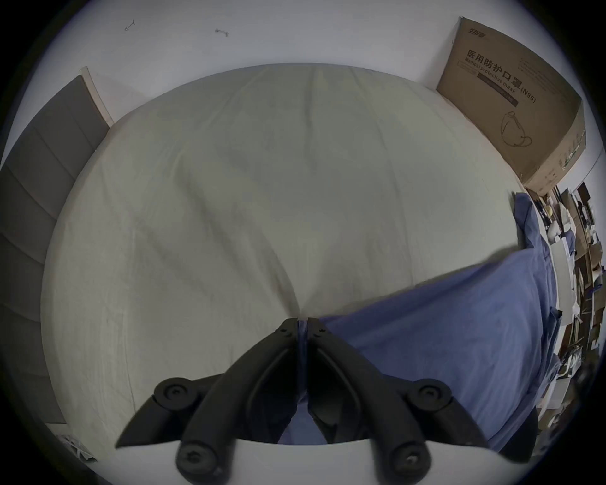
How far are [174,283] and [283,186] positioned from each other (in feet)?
0.417

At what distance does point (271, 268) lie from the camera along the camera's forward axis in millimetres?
128

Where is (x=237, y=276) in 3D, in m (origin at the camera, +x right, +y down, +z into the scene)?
(-0.048, 0.024, 0.124)

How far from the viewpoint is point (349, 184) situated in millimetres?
162

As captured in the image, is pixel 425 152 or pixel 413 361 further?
pixel 425 152

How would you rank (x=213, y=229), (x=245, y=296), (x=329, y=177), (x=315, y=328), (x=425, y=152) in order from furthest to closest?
(x=425, y=152)
(x=329, y=177)
(x=213, y=229)
(x=245, y=296)
(x=315, y=328)

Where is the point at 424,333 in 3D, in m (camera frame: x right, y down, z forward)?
(0.092, 0.069, 0.106)

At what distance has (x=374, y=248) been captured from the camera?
0.449ft

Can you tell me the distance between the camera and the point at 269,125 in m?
0.204

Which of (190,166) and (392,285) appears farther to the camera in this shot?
(190,166)

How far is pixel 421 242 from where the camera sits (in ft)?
0.460

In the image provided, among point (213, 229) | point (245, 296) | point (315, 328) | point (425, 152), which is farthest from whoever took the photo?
point (425, 152)

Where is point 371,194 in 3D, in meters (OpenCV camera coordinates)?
(0.064, -0.047, 0.159)

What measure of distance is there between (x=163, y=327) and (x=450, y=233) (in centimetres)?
27.9

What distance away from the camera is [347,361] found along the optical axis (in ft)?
0.203

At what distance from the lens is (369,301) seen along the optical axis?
119 millimetres

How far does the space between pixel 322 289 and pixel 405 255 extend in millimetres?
76

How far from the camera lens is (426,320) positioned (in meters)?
0.111

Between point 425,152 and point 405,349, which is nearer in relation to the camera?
point 405,349

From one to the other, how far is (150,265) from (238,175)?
122 mm

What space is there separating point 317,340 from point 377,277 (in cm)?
7.3

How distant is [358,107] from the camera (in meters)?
0.241

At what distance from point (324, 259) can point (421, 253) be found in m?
0.088
